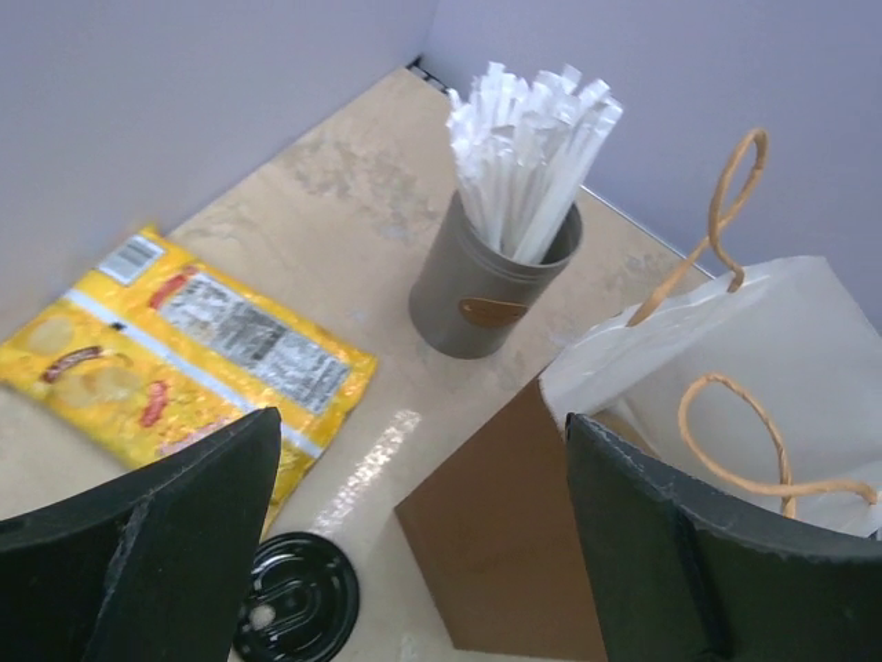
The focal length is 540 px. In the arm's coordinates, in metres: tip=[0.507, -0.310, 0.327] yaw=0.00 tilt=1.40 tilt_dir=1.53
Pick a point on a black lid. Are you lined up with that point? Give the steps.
Black lid: pixel (298, 614)
Where the gripper would land if lowered vertically: (341, 571)
Error right in the image ≈ -0.026 m
Error up in the image ≈ -0.027 m
Image right, in the arm's axes = (cos(yaw), sin(yaw)) = (cos(0.00), sin(0.00)) = (1.000, 0.000)
Image up, in the arm's axes = (-sin(yaw), cos(yaw)) = (0.000, 1.000)
Move = error right * image right + error up * image up = -0.026 * (1.000, 0.000) + (-0.027) * (0.000, 1.000) = (-0.026, -0.027) m
Target = tip + move = (0.507, -0.310) + (-0.026, -0.027) = (0.481, -0.337) m
Distance to move = sqrt((-0.026)^2 + (-0.027)^2) = 0.037 m
Lined up (within 0.02 m)? 0.037 >= 0.02, so no
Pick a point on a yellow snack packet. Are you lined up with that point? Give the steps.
Yellow snack packet: pixel (160, 348)
Where the gripper would land if lowered vertically: (341, 571)
Error right in the image ≈ -0.152 m
Error up in the image ≈ 0.148 m
Image right, in the arm's axes = (cos(yaw), sin(yaw)) = (cos(0.00), sin(0.00)) = (1.000, 0.000)
Image up, in the arm's axes = (-sin(yaw), cos(yaw)) = (0.000, 1.000)
Move = error right * image right + error up * image up = -0.152 * (1.000, 0.000) + 0.148 * (0.000, 1.000) = (-0.152, 0.148) m
Target = tip + move = (0.507, -0.310) + (-0.152, 0.148) = (0.355, -0.162) m
Distance to move = sqrt((-0.152)^2 + 0.148^2) = 0.212 m
Lined up (within 0.02 m)? 0.212 >= 0.02, so no
